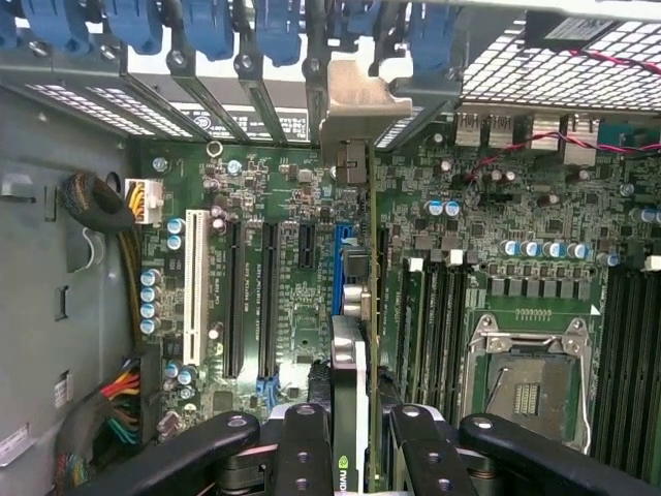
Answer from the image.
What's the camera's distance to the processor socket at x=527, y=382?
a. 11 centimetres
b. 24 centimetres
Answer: b.
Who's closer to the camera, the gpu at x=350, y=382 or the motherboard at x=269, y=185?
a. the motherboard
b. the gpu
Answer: b.
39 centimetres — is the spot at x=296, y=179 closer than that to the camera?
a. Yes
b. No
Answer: a.
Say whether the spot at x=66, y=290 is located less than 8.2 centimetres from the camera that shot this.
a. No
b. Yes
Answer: a.
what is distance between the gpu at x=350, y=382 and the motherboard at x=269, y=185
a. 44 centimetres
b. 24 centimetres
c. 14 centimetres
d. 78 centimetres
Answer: c.
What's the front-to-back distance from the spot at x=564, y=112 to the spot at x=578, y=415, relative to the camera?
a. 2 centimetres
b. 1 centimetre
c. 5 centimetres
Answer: c.
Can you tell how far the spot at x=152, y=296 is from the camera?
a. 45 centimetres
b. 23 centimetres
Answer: b.
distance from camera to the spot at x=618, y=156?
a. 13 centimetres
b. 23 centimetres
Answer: b.
